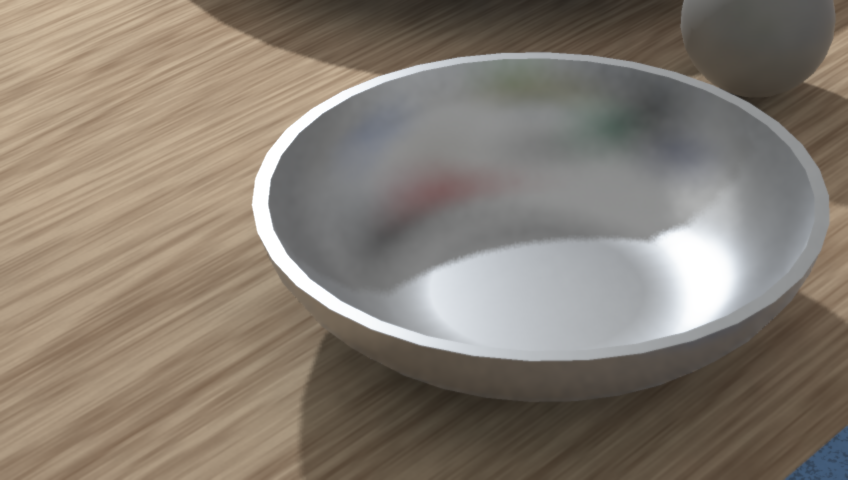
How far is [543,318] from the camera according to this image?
39.3 centimetres

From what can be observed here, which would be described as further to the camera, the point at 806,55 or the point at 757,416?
the point at 806,55

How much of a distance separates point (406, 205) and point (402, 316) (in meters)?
0.038

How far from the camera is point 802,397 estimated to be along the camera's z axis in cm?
37.6

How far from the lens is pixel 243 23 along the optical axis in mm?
517

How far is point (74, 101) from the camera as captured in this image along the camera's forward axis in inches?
18.97

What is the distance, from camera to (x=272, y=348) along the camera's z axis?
392 millimetres

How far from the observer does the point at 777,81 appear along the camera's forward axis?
46.2cm

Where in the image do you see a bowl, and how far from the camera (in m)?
(541, 223), 0.423 m

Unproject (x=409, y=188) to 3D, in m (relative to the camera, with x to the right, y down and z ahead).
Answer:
(-0.003, -0.012, 0.426)

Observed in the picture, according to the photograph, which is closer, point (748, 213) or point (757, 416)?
point (757, 416)

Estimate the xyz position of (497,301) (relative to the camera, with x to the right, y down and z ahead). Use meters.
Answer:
(0.016, 0.013, 0.398)

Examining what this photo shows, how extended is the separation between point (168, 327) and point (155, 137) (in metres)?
0.081

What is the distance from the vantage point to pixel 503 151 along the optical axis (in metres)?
0.436

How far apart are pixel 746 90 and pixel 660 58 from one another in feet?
0.121

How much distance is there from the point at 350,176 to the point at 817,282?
10.6cm

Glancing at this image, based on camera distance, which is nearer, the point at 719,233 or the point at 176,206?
the point at 719,233

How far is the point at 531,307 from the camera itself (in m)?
0.396
